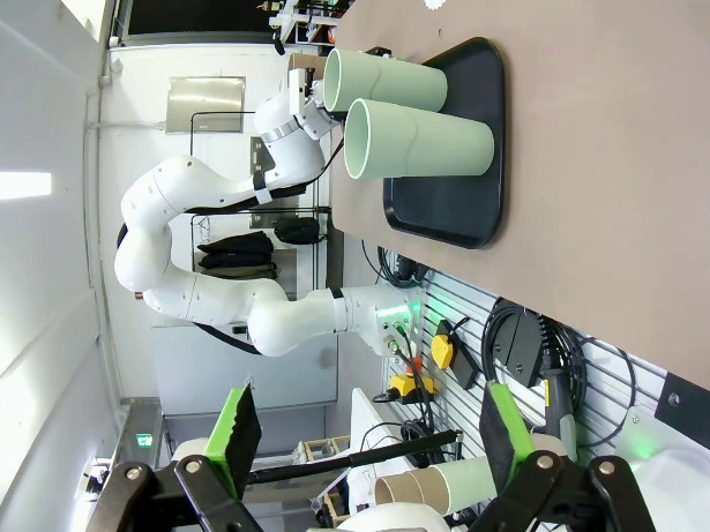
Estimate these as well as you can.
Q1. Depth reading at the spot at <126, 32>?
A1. 12 ft

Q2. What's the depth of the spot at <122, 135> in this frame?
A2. 12 ft

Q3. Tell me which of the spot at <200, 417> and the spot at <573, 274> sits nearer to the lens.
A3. the spot at <573, 274>

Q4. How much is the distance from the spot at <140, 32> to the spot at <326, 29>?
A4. 7 ft

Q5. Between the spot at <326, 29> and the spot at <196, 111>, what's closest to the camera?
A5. the spot at <326, 29>

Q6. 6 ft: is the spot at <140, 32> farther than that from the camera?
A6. yes

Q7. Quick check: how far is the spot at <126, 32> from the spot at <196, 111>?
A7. 4 ft

